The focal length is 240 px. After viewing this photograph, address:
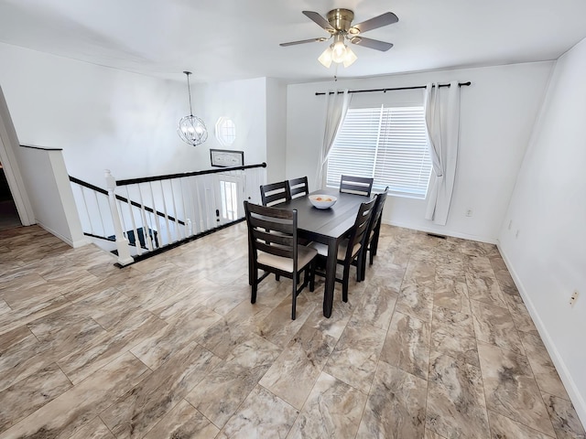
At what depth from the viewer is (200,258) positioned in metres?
2.96

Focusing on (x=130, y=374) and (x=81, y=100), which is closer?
(x=130, y=374)

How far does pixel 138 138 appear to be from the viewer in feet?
15.0

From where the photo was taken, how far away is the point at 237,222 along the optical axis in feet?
13.6

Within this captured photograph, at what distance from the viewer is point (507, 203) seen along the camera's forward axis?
3.33 metres

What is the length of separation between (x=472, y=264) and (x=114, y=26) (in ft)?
15.1

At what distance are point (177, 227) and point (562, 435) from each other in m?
3.61

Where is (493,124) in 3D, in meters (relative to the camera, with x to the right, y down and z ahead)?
(2.67, -1.26, 3.21)

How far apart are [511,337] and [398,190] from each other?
2.61 meters

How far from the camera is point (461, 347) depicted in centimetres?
179

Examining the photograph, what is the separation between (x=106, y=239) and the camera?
3834 millimetres

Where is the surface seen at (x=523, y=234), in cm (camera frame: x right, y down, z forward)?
(253, 17, 264)

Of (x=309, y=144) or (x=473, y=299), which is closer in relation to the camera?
(x=473, y=299)

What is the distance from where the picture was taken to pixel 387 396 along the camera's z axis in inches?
56.4

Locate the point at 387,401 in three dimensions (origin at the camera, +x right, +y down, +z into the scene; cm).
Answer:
(55, 106, 141)

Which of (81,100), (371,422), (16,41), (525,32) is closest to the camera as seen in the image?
(371,422)

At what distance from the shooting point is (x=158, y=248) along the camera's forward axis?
120 inches

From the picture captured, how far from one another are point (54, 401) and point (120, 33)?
3.12 metres

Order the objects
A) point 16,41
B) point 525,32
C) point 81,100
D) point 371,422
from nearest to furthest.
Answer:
point 371,422 < point 525,32 < point 16,41 < point 81,100

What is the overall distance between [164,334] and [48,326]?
91 cm

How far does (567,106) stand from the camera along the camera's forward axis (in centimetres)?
233

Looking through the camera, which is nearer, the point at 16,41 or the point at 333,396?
the point at 333,396

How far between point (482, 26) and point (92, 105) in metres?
5.14
